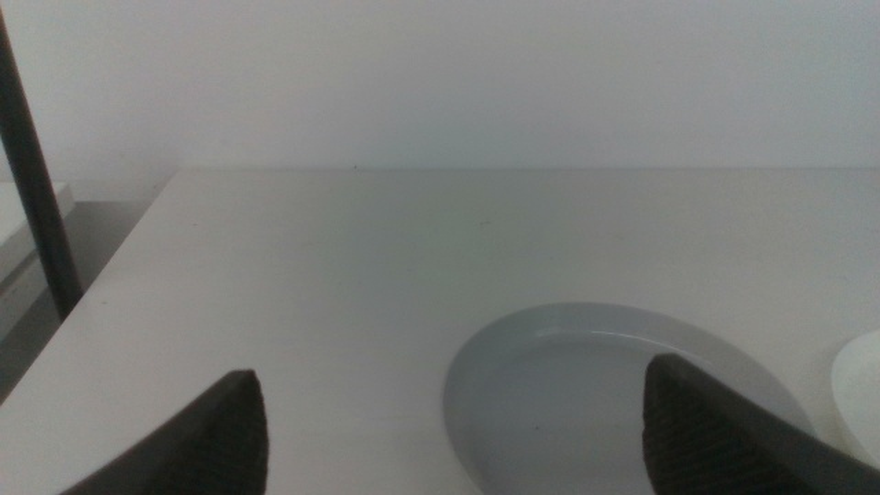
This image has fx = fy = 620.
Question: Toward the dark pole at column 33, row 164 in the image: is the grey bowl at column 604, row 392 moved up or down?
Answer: up

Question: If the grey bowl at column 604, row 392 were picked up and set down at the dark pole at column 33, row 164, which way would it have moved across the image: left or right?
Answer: left

